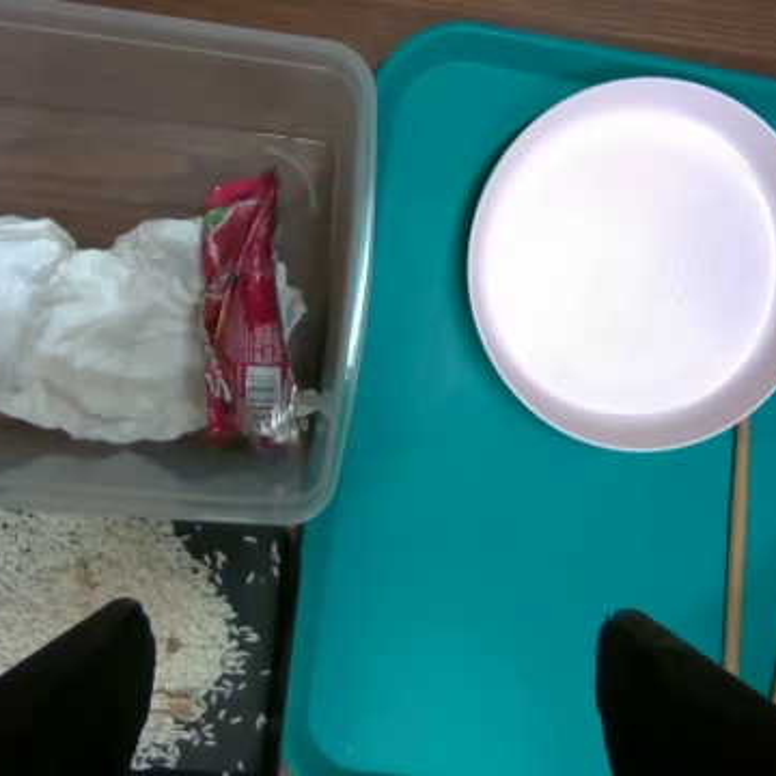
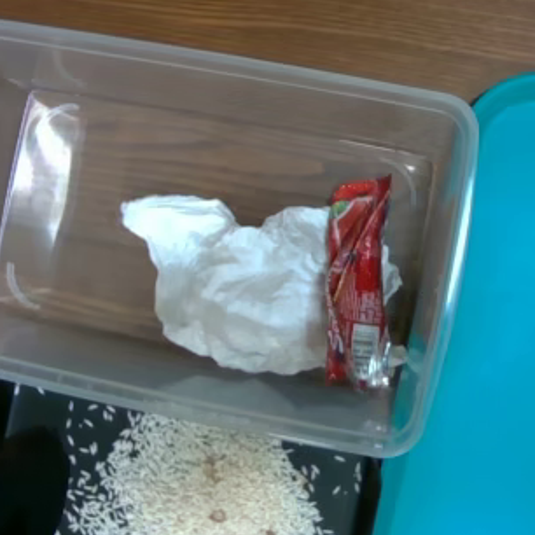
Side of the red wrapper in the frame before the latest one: left.
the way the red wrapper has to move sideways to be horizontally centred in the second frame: left.
